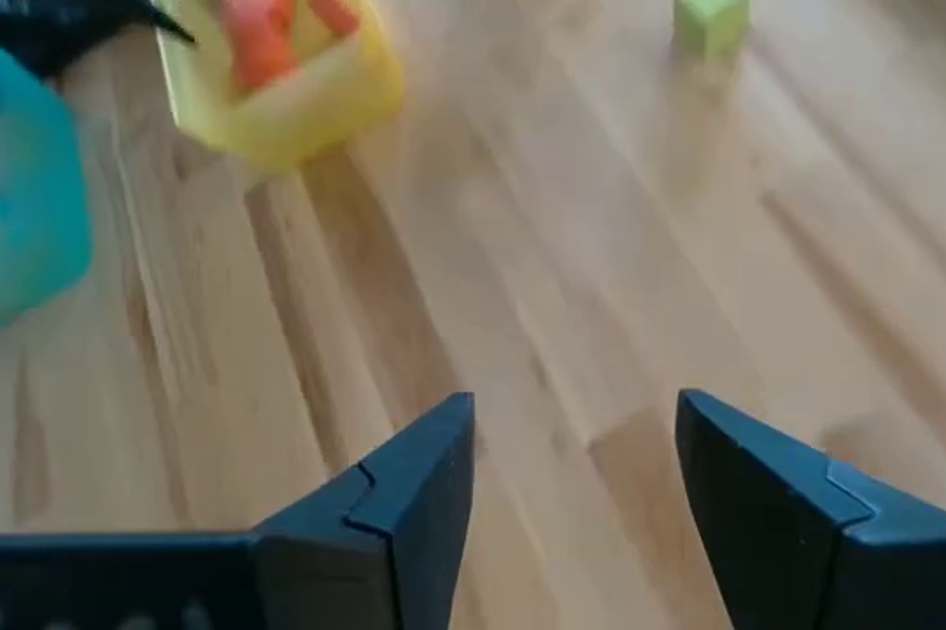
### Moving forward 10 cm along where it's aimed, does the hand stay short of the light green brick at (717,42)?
yes

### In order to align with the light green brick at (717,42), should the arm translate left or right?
Right, judging by the image.

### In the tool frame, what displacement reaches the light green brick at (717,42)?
It's 9.2 cm to the right, 8.7 cm up and 24.2 cm forward.

